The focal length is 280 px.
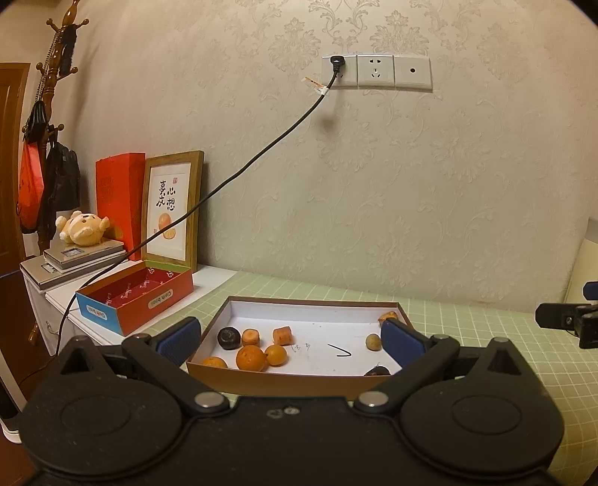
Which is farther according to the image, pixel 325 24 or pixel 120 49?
pixel 120 49

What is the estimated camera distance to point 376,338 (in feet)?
1.422

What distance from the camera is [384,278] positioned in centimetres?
65.8

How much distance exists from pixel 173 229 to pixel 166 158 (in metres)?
0.226

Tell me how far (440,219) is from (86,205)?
147.6 centimetres

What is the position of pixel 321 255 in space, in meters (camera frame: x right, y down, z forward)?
(0.069, 0.004, 0.705)

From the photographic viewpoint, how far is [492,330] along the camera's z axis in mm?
456

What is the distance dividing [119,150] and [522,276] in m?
1.413

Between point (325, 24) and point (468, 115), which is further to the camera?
point (325, 24)

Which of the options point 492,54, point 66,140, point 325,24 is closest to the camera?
point 492,54

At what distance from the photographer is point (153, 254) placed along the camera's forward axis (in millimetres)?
830

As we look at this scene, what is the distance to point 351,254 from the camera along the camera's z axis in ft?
2.213

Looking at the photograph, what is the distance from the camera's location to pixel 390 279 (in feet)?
2.141

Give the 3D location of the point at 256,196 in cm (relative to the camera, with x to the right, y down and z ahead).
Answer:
(-10.0, -15.2, 73.2)

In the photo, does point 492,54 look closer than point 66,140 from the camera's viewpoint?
Yes

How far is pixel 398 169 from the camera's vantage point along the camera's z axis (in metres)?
0.581

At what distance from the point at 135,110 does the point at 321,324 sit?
0.995 m

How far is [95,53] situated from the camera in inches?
34.69

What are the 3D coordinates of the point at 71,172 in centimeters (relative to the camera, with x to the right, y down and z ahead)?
(-101.2, -36.7, 93.1)

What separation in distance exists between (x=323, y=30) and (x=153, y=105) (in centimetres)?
62.9

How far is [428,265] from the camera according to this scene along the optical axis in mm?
608

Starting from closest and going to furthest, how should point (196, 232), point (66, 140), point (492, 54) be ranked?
point (492, 54) < point (196, 232) < point (66, 140)

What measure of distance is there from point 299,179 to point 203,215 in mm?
328
